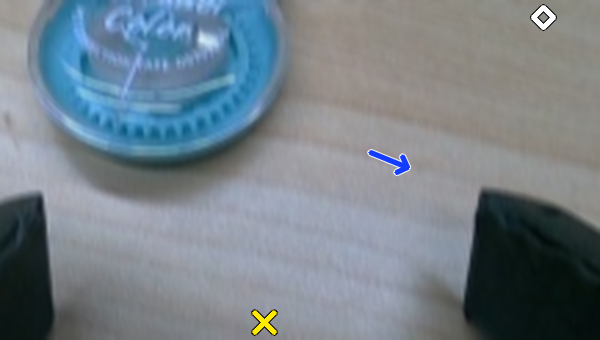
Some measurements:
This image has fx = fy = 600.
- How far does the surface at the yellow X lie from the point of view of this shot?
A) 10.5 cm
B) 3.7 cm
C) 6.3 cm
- A
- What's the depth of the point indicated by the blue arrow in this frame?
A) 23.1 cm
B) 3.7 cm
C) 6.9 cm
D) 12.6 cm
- D
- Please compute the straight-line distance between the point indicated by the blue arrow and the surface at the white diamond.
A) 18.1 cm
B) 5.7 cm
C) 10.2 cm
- B
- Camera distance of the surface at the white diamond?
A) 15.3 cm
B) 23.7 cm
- A
